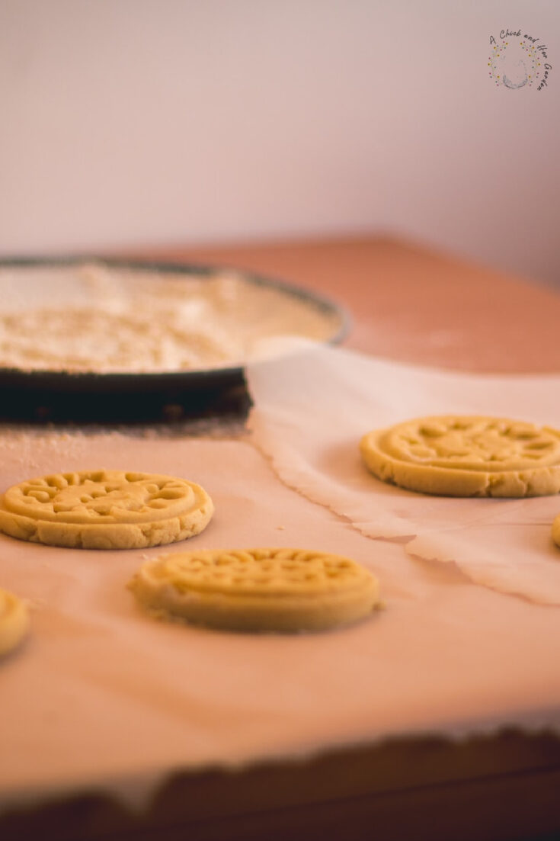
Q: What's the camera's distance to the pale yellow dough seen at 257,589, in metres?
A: 0.398 metres
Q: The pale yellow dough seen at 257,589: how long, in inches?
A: 2.8 inches
